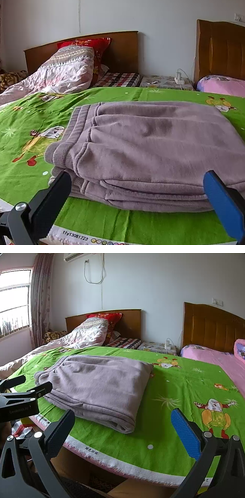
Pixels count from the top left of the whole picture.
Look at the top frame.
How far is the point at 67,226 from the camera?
149mm

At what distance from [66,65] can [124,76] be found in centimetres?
55.4

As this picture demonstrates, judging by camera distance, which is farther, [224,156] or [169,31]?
[169,31]

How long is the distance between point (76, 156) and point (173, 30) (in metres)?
1.627

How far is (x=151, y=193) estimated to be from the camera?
0.480 ft

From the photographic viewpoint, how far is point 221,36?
1176mm

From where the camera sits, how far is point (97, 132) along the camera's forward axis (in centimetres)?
21.5

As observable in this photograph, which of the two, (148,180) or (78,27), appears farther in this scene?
(78,27)

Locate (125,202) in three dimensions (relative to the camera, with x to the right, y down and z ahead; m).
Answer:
(0.002, 0.085, 0.157)

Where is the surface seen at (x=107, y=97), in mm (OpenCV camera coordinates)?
(-50, -85, 528)

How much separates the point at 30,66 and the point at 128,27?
135.4cm

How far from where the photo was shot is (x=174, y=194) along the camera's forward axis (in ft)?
0.467

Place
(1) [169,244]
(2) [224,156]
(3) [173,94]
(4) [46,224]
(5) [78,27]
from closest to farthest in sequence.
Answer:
(4) [46,224] < (1) [169,244] < (2) [224,156] < (3) [173,94] < (5) [78,27]

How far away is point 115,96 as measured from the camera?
532mm

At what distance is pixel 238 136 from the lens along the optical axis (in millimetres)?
208

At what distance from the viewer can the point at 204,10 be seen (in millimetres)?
1177

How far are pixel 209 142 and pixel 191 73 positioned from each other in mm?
1556
